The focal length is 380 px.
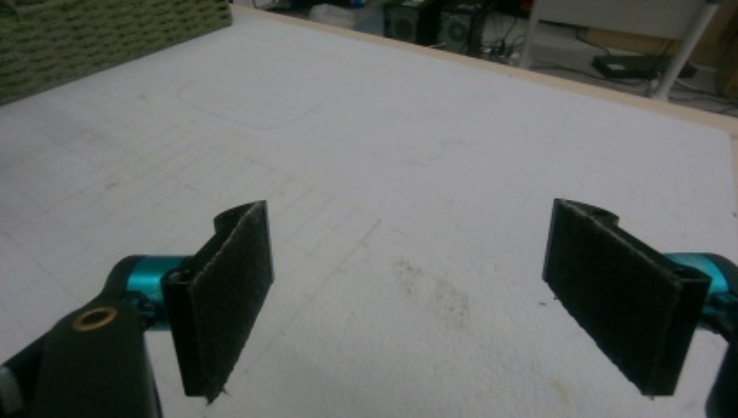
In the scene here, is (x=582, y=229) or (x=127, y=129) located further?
(x=127, y=129)

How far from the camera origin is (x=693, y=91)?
5.852ft

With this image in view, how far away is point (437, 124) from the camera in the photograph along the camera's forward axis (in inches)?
13.20

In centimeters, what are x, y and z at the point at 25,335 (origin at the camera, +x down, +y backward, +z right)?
(6.4, -19.0, -17.3)

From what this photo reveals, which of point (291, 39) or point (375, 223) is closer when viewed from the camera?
point (375, 223)

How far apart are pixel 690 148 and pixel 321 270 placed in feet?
1.035

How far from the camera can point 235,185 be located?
0.903ft

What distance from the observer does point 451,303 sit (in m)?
0.203

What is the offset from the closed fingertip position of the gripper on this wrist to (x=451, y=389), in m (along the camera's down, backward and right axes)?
(0.075, -0.058, 0.029)

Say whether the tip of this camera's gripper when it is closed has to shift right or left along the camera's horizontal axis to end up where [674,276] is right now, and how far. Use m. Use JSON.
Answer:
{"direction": "right", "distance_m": 0.043}

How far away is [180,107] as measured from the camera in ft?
1.182

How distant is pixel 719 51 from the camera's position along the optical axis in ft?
6.085

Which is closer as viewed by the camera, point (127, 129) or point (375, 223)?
point (375, 223)

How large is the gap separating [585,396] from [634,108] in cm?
30.0

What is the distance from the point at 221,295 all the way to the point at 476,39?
1914 mm

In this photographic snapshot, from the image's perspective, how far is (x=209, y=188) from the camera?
27.2 cm

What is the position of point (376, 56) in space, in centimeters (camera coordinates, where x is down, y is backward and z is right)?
(-17.9, -44.6, 1.0)

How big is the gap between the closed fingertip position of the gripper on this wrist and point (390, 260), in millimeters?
114

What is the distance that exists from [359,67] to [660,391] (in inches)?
16.12

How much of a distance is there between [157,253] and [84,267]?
0.041m

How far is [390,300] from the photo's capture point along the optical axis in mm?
204

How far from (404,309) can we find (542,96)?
28.0cm

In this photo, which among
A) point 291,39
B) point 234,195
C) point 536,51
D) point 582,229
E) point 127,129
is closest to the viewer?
point 582,229

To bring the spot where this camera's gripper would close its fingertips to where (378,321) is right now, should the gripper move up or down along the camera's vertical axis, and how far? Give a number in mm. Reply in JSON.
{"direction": "down", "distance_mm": 52}

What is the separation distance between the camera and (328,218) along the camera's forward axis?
0.250 meters

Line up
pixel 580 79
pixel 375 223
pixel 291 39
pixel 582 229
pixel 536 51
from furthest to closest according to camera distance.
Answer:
pixel 536 51
pixel 580 79
pixel 291 39
pixel 375 223
pixel 582 229

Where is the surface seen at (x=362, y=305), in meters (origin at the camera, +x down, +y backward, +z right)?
(0.052, -0.202, -0.003)
